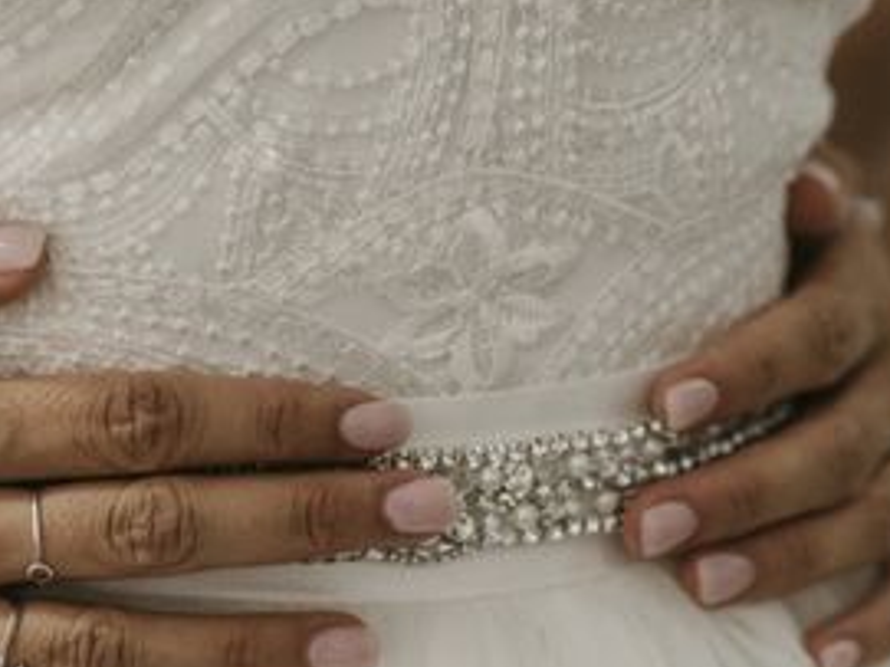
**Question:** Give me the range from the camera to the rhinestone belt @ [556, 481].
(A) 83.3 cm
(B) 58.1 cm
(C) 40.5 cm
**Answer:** (B)

